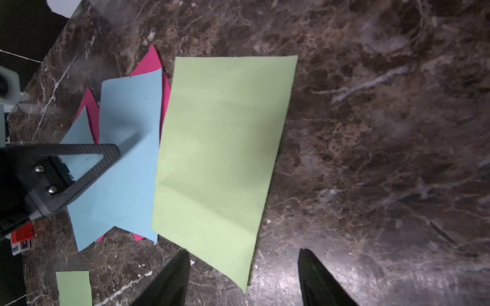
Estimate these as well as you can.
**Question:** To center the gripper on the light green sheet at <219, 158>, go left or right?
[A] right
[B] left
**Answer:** B

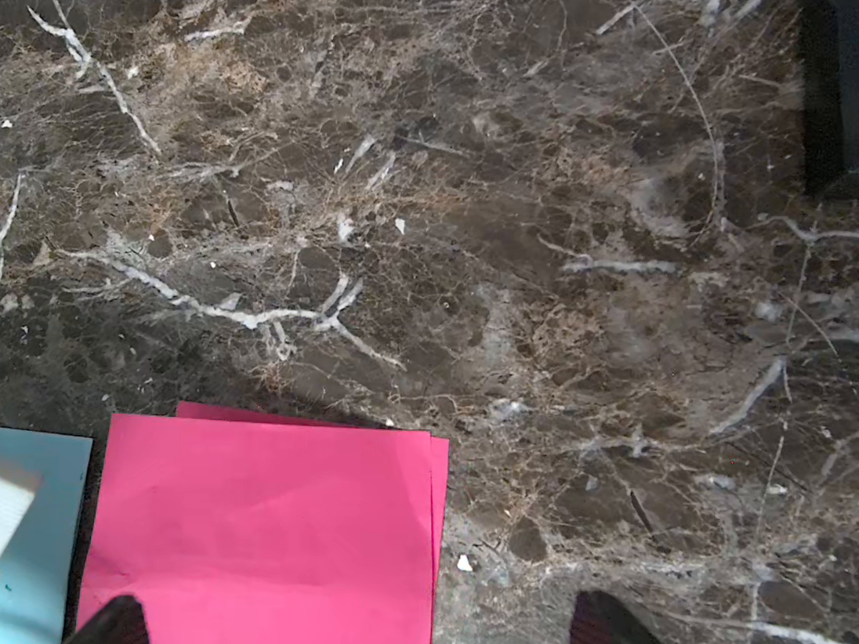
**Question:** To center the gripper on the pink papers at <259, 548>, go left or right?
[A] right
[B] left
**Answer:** B

